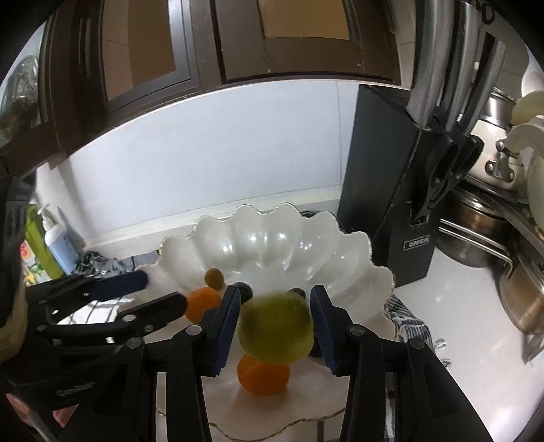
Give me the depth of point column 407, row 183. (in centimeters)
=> 15.2 cm.
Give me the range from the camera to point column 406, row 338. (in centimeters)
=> 17.4 cm.
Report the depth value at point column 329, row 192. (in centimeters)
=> 35.8 cm.
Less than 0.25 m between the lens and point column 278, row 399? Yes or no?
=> Yes.
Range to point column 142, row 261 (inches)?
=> 13.1 in.
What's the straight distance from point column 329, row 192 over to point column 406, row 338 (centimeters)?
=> 26.6 cm.
